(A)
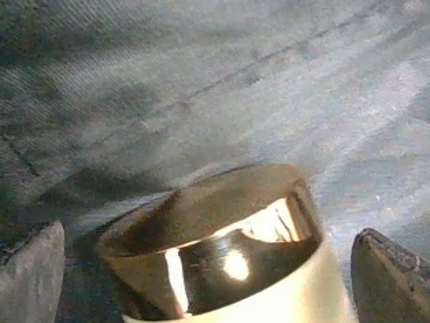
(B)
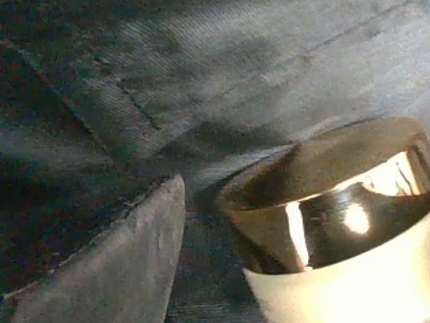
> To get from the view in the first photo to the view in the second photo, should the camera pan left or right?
left
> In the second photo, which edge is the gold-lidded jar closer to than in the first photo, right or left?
right
